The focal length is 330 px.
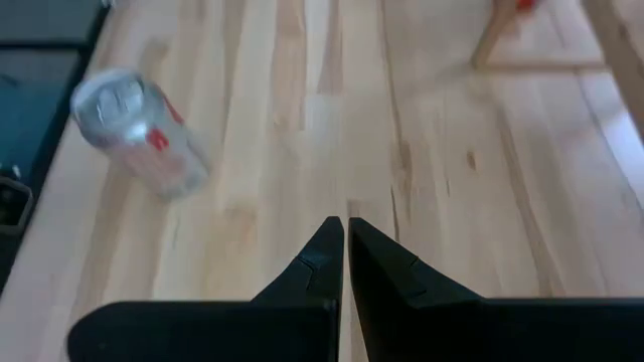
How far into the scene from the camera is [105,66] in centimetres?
40.5

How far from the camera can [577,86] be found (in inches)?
14.32

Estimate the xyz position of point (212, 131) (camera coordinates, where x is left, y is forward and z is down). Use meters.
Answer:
(0.117, 0.361, -0.052)

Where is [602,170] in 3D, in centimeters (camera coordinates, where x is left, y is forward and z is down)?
(-28.2, 32.2, -0.8)

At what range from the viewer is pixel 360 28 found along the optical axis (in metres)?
0.414

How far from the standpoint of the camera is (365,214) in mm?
315

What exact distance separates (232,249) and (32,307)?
18.5cm

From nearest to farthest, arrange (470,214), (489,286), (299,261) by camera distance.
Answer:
(299,261) < (489,286) < (470,214)

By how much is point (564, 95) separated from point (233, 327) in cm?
44.4

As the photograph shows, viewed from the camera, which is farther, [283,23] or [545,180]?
[283,23]

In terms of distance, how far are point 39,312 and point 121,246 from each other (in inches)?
3.32

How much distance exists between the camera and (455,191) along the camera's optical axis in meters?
0.320

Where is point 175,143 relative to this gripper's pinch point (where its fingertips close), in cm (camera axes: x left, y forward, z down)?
(12.7, 15.6, -4.7)

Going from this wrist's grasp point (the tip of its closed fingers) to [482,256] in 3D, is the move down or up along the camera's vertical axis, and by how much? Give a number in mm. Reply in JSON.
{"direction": "down", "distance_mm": 53}

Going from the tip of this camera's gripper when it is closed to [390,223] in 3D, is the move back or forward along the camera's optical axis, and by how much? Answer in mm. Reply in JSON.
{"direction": "forward", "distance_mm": 202}

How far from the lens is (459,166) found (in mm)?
331

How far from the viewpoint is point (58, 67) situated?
40.7 centimetres

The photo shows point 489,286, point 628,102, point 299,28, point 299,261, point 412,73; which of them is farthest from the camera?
point 299,28

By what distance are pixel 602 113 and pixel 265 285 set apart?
1.295 ft

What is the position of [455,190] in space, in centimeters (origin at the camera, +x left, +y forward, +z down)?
(-13.4, 32.1, 1.2)

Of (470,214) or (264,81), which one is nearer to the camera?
(470,214)

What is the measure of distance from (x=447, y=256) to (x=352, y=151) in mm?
137

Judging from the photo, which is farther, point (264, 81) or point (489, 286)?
point (264, 81)

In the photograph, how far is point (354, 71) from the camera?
0.386 m

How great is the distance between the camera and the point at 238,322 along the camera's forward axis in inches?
1.33

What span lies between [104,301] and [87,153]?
0.163 metres

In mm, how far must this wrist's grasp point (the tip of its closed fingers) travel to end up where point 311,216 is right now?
210
